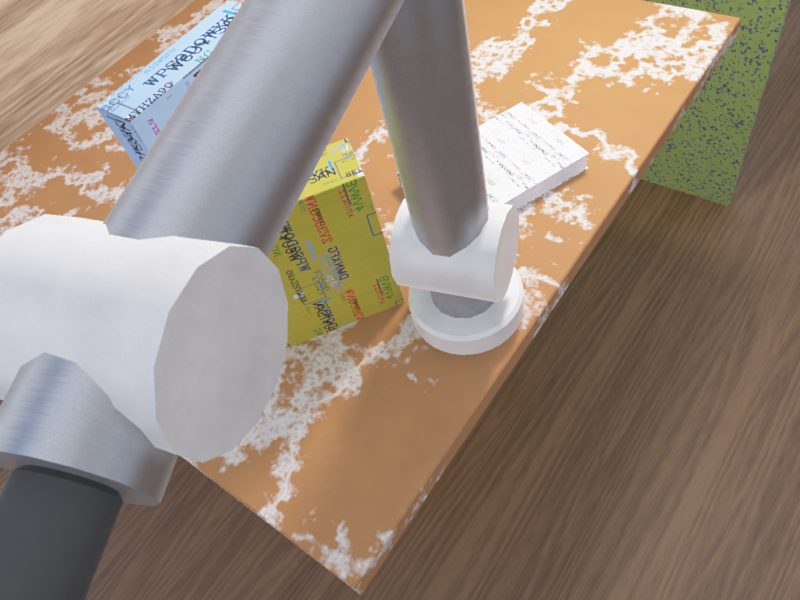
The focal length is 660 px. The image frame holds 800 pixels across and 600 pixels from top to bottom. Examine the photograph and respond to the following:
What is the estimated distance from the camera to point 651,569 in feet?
3.749

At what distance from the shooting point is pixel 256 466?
0.682 metres

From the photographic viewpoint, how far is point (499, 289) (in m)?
0.639

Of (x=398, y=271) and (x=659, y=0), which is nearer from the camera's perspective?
(x=398, y=271)

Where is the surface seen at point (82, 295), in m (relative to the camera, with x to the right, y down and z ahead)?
(-0.125, -0.002, 0.261)

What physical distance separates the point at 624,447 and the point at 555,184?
0.664 m

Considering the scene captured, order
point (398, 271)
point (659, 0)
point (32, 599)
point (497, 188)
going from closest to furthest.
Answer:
point (32, 599) < point (398, 271) < point (497, 188) < point (659, 0)

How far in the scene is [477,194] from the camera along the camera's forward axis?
0.570 m

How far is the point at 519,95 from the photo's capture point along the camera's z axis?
3.099 ft

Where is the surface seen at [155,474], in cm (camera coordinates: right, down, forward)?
(-9.9, 7.1, 26.8)

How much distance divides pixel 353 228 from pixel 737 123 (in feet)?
3.587

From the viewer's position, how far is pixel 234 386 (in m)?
0.297

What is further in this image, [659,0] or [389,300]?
[659,0]

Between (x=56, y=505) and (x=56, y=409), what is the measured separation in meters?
0.036

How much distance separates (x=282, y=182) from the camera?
317mm

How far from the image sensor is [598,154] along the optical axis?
84.8 cm

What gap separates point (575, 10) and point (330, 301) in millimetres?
655

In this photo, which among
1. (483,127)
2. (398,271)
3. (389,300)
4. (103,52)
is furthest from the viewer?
(103,52)

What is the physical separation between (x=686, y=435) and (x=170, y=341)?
122.1 cm

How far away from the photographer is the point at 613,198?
0.801 metres

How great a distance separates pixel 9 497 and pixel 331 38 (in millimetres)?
248

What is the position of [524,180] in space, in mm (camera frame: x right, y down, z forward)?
(152, -146, 811)
